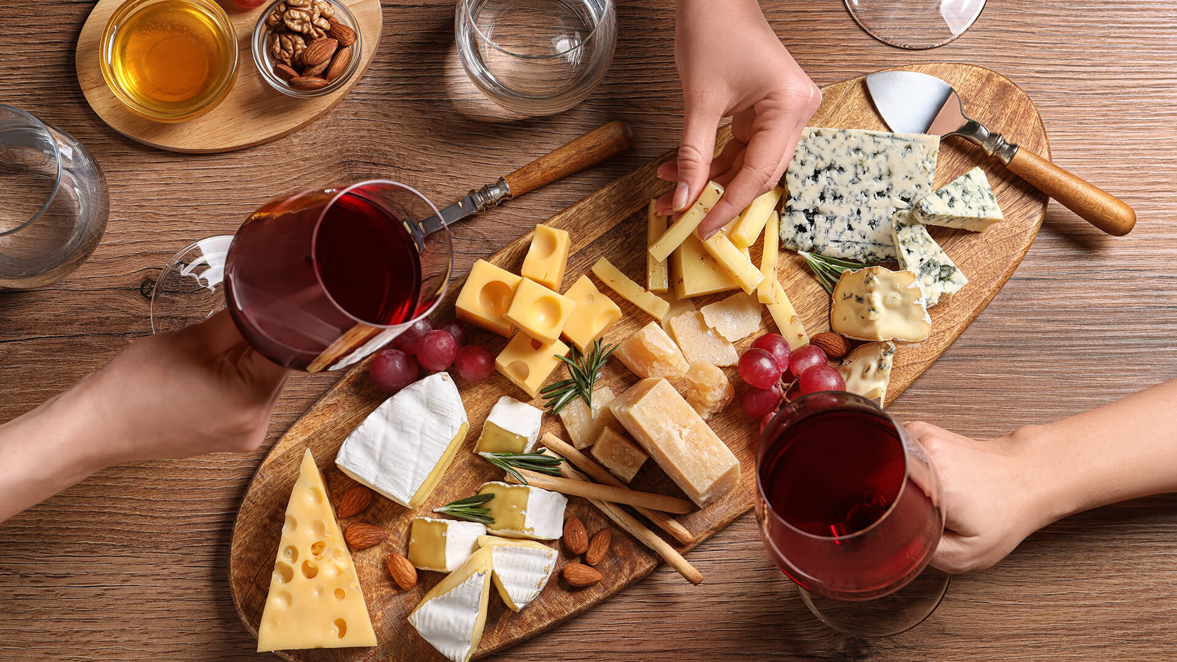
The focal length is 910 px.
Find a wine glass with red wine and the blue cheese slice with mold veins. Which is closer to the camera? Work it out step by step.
Wine glass with red wine: at (317, 273), depth ~ 37.2 cm
Blue cheese slice with mold veins: at (853, 190), depth ~ 57.8 cm
Compare the depths: 37.2 < 57.8
Closer to the camera: wine glass with red wine
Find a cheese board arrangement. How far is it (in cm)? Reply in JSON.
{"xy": [618, 388], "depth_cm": 57.6}
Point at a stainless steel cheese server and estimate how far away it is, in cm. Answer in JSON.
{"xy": [949, 118], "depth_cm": 58.2}
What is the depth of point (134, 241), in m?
0.574
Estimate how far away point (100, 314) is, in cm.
56.8
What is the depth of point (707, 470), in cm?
53.2
